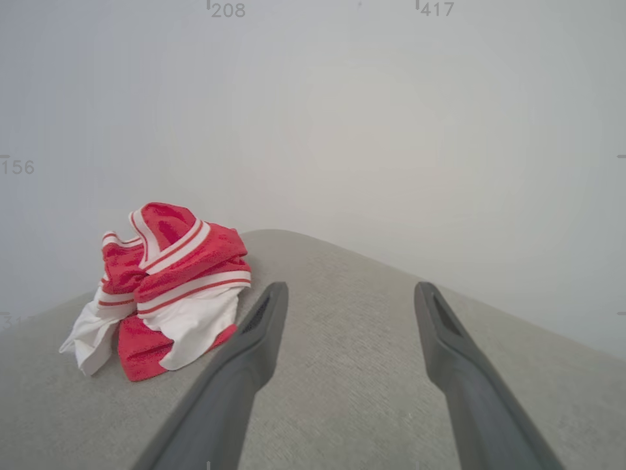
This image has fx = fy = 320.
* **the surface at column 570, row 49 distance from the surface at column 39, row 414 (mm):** 633
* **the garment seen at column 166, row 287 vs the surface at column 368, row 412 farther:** garment seen at column 166, row 287
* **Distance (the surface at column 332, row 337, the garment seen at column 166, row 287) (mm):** 164
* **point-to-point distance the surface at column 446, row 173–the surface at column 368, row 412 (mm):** 367
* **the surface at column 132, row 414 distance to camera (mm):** 265
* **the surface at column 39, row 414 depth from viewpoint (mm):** 276
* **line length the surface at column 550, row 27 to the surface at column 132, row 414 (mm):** 570
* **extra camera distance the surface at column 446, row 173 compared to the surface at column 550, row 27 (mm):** 141
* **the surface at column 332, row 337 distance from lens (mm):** 319
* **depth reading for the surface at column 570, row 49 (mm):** 330
